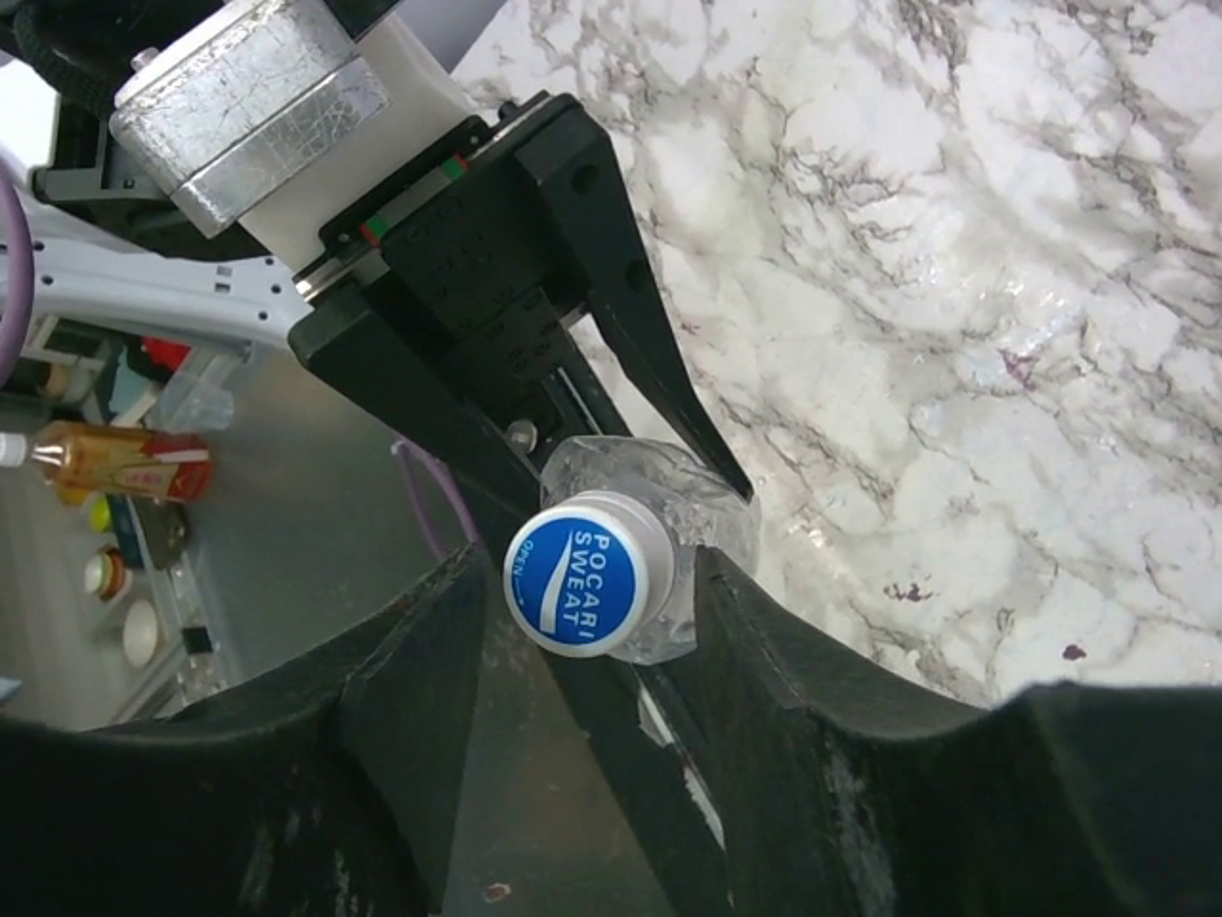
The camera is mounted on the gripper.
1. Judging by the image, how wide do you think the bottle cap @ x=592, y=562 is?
About 3.4cm
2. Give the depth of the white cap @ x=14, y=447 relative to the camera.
About 70.0cm
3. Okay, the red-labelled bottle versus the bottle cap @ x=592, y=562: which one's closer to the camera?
The bottle cap
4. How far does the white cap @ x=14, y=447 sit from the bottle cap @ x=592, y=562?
About 79.8cm
